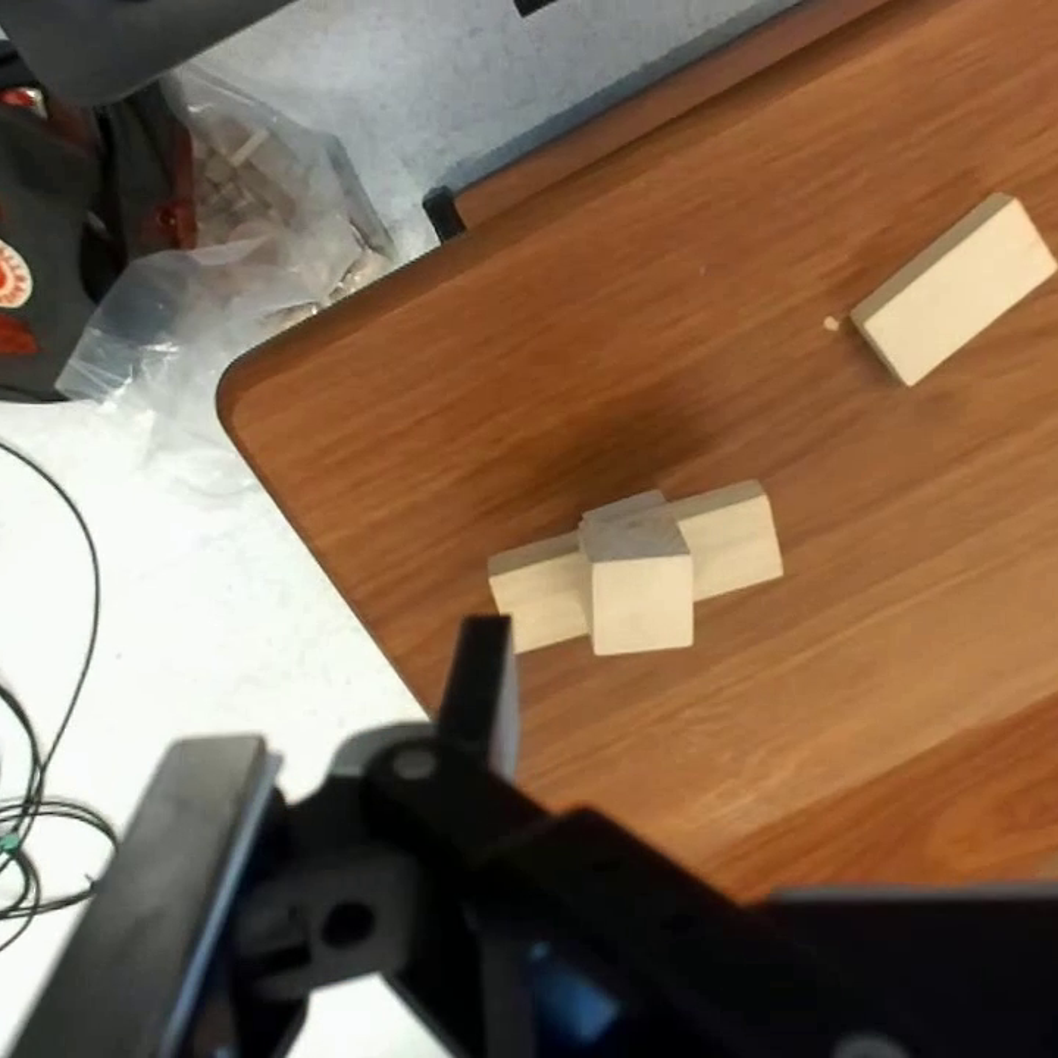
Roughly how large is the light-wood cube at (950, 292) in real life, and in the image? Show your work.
Real size ≈ 5.9 cm
Opposite edges: (878, 352), (1033, 226)
Apparent size = √((1033 − 878)² + (352 − 226)²) = 200 px
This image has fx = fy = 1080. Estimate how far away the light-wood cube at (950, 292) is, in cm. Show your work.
Depth = focal length × real size / apparent size = 1080 × 5.9 / 200 = 31.9 cm
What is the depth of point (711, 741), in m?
0.405
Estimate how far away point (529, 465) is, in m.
0.358
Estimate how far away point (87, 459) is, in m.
1.098
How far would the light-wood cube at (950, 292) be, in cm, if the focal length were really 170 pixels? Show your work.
Depth = focal length × real size / apparent size = 170 × 5.9 / 200 = 5.0 cm
